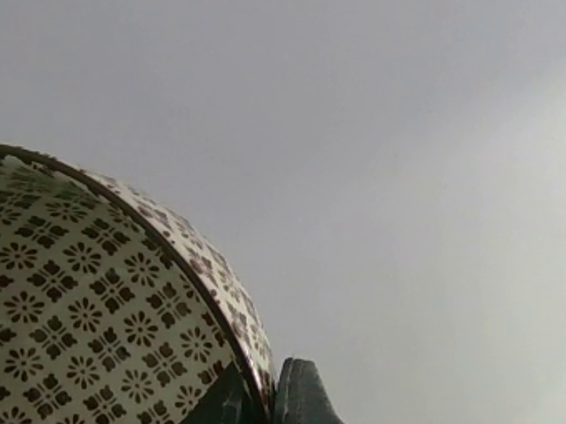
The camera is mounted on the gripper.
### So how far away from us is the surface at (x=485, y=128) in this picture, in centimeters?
51.3 cm.

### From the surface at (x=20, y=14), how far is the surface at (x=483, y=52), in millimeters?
314 mm.

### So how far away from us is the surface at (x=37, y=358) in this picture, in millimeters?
169 mm.

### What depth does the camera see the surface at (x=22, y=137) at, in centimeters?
39.6 cm.

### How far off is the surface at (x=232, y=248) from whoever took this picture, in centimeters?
46.5 cm.

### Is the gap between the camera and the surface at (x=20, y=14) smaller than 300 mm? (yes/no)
No.

